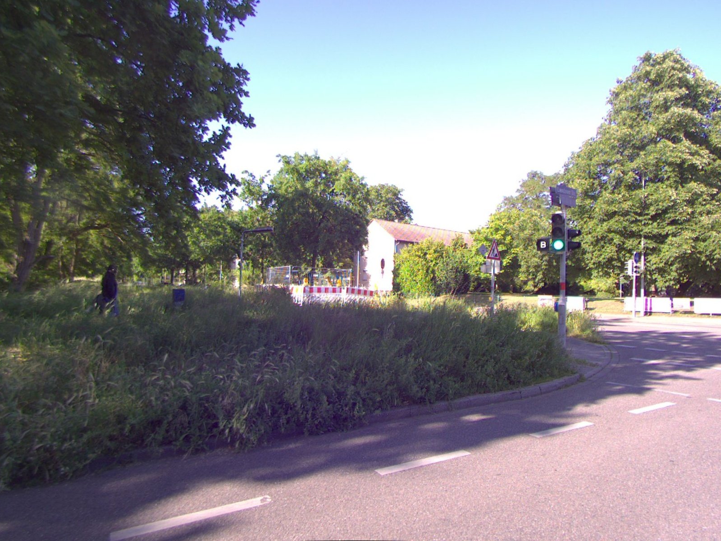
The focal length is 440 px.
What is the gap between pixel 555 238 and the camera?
9.78m

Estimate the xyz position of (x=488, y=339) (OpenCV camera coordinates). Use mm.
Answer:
(2053, 1058, 7131)

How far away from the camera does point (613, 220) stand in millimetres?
27768

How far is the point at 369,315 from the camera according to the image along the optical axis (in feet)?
26.7

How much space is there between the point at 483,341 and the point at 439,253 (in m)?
41.3

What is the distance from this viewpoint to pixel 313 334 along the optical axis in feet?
23.7

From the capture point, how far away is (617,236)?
2810cm

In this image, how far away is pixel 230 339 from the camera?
6410 millimetres

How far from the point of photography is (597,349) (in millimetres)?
11122

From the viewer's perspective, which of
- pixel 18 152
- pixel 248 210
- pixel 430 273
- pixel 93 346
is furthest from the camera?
pixel 430 273

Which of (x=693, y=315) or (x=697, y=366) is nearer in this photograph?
(x=697, y=366)

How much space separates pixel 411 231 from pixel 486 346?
54958 millimetres

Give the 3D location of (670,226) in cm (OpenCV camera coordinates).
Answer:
(1840, -253, 2648)

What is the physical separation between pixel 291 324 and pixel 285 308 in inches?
25.3

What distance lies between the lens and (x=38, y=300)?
11.6 m

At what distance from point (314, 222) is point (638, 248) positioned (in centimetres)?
2099

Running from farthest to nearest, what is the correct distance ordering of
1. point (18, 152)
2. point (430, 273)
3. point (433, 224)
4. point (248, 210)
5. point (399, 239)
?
point (433, 224) > point (399, 239) > point (430, 273) > point (248, 210) > point (18, 152)

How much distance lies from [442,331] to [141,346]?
426 cm

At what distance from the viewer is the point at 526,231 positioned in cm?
3236

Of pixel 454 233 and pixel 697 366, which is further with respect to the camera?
pixel 454 233

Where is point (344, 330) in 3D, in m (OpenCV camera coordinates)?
(-0.29, 0.99, 7.70)

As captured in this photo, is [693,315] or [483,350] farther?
[693,315]

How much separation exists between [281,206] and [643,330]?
22.5 meters
